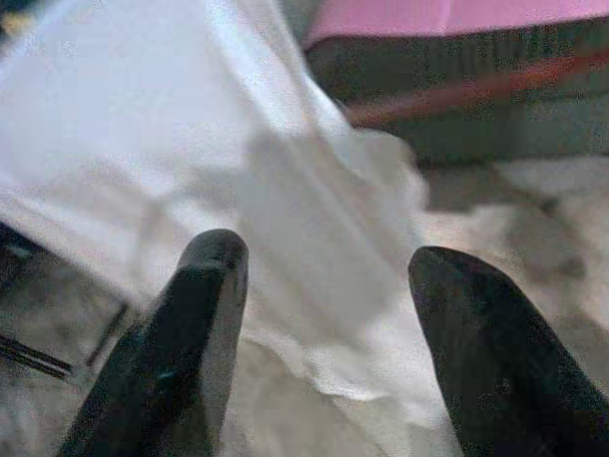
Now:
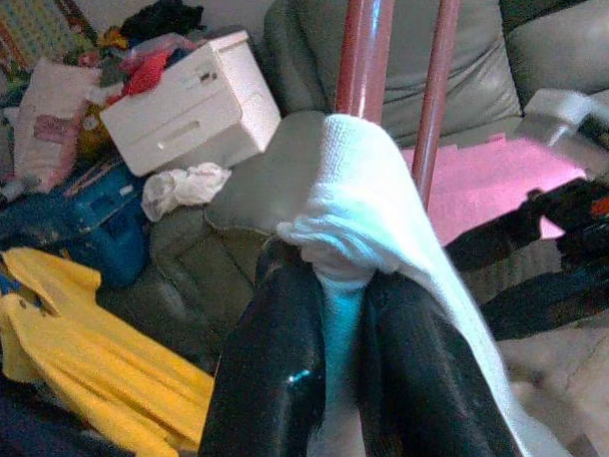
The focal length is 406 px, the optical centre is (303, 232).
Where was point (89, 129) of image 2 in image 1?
out of view
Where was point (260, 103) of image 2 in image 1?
out of view
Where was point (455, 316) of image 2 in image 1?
on the gripper
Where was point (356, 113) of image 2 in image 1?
moved
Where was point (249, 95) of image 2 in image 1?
out of view
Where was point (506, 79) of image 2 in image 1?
out of view
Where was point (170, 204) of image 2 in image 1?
out of view
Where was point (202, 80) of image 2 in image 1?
out of view
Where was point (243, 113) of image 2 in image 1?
out of view
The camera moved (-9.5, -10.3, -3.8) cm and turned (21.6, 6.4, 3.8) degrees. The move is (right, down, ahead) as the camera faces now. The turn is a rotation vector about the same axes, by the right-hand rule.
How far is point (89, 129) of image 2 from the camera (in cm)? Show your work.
Same point in image 1: out of view, so can't triangulate
Estimated depth ≈ 123.6 cm
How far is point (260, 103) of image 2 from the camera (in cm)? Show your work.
Same point in image 1: out of view, so can't triangulate
Estimated depth ≈ 118.4 cm
